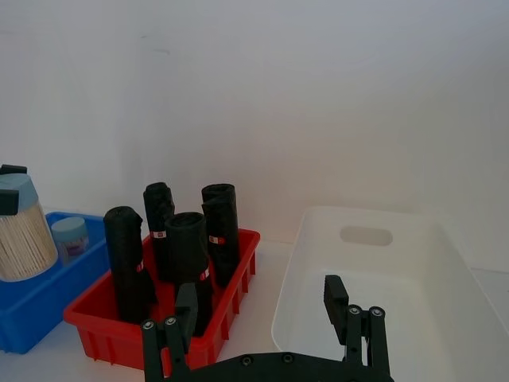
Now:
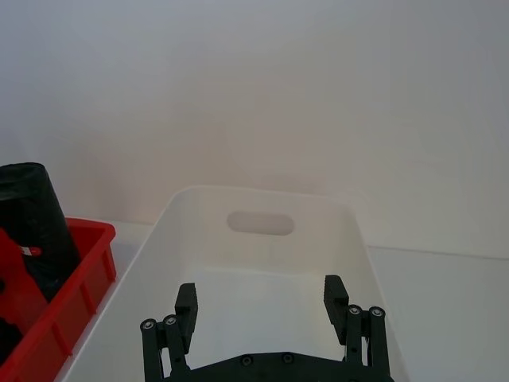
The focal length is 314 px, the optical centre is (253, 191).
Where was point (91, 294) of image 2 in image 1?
[246, 277]
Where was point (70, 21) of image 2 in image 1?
[240, 99]
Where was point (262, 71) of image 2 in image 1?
[368, 127]
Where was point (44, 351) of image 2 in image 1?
[231, 302]
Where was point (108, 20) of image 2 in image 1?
[265, 98]
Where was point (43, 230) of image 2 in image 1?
[228, 226]
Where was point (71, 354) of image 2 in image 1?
[237, 313]
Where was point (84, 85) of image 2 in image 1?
[241, 138]
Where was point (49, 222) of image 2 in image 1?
[232, 222]
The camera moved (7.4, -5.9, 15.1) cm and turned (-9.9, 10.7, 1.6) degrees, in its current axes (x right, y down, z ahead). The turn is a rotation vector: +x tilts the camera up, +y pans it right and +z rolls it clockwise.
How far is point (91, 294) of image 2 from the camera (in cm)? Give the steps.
Same point in image 1: (246, 277)
Lens distortion: small
Without the rotation = (246, 277) rotated by (9.9, -10.7, -1.6) degrees = (189, 223)
Disparity in x = 189 - 91 = 98 px
Pixels from centre = 189 - 253 = -64 px
Depth = (focal length × move right - pixels from centre × move ahead) / disparity = (314 × 7.4 - (-64) × 15.1) / 98 = (2323.6 - (-966.4)) / 98 = 3290 / 98 = 33.6 cm
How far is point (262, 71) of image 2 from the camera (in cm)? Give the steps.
Same point in image 1: (368, 127)
Lens distortion: small
Without the rotation = (368, 127) rotated by (9.9, -10.7, -1.6) degrees = (307, 70)
Disparity in x = 307 - 262 = 45 px
Pixels from centre = 307 - 253 = 54 px
Depth = (focal length × move right - pixels from centre × move ahead) / disparity = (314 × 7.4 - 54 × 15.1) / 45 = (2323.6 - 815.4) / 45 = 1508.2 / 45 = 33.5 cm
